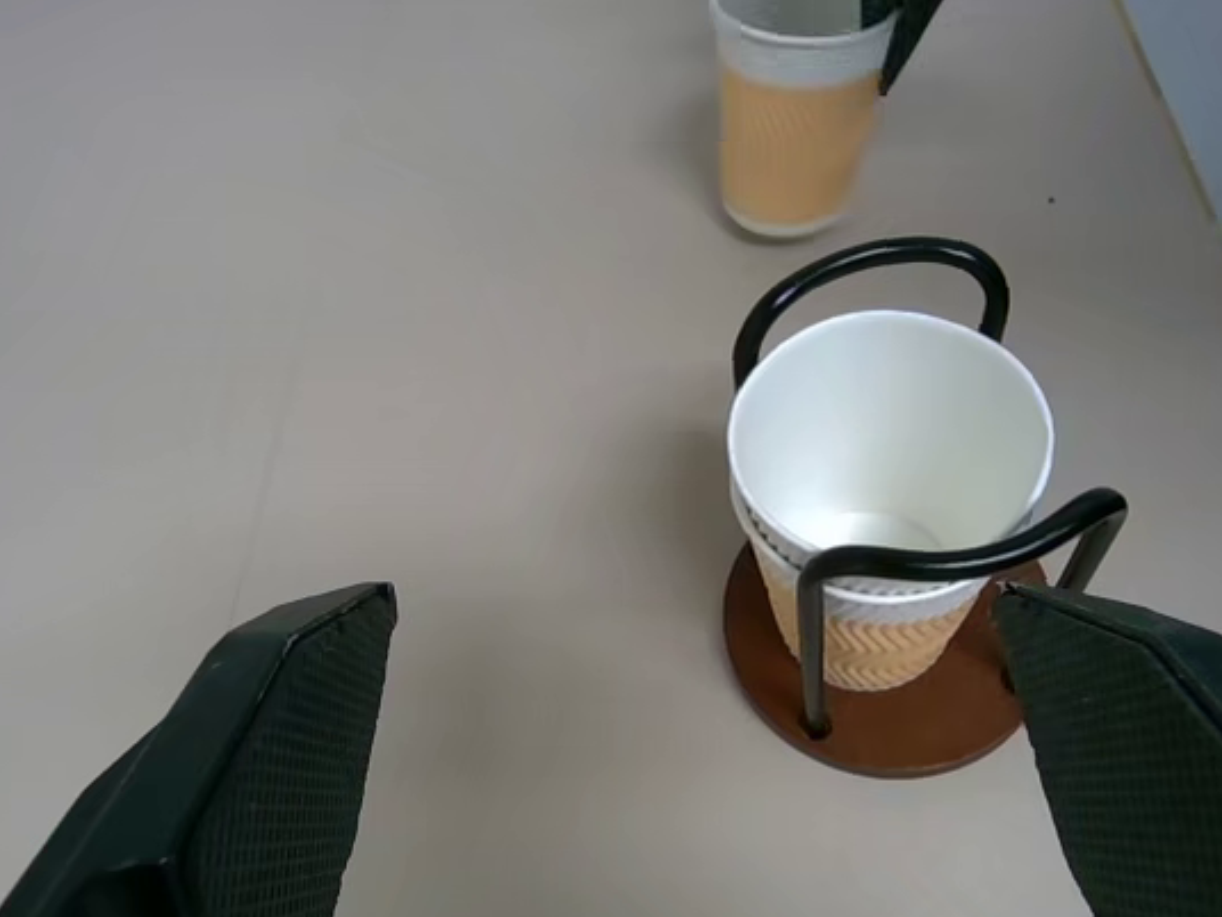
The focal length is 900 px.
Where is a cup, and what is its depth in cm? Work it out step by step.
Pixel: (801, 74)
Edge pixels: (721, 116), (874, 116)
Size in the image = 874 − 721 = 153 px
Actual size ≈ 5.8 cm
Depth = focal length × actual size / size in the image = 900 × 5.8 / 153 = 34.1 cm
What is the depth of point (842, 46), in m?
0.304
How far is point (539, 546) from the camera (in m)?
0.340
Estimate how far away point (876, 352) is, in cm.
23.8
